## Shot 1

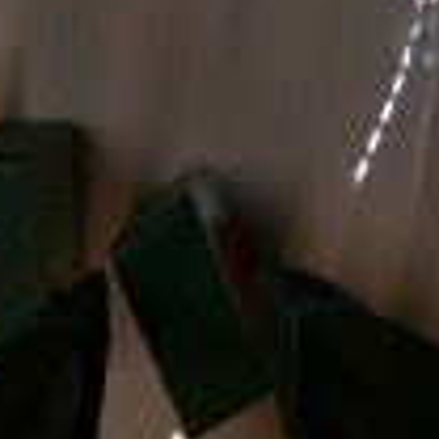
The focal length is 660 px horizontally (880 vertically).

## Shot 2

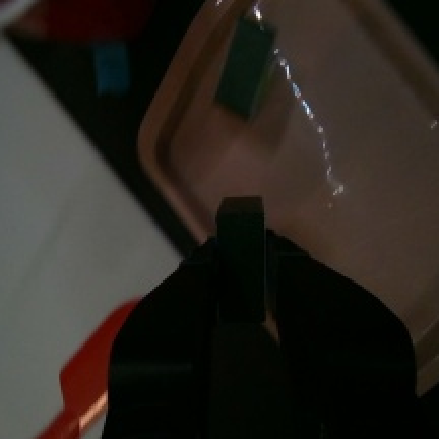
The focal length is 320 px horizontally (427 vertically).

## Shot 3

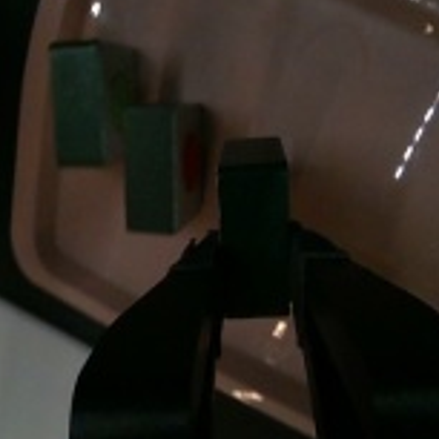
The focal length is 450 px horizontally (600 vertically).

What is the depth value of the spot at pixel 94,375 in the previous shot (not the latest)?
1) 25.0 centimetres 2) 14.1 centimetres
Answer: 1
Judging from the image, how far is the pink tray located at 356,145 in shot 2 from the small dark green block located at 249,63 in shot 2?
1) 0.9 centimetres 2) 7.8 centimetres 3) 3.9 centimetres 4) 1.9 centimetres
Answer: 2
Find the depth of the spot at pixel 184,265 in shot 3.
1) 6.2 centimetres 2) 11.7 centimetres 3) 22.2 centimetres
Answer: 2
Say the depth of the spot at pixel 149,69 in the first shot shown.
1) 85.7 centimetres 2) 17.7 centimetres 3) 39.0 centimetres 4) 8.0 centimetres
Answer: 2
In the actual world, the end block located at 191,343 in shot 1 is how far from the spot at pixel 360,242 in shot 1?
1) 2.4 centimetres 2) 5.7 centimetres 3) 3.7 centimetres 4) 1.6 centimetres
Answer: 2
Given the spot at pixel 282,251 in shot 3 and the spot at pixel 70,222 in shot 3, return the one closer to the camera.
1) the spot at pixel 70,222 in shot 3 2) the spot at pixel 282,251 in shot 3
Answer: 2
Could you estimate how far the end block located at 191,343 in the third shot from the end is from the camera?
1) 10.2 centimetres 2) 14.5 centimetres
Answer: 2
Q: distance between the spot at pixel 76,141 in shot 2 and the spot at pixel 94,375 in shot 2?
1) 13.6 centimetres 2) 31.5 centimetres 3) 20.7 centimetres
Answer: 1
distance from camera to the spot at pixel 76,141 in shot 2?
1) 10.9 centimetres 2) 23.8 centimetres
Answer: 2
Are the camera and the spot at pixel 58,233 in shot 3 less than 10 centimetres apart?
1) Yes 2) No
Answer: 2
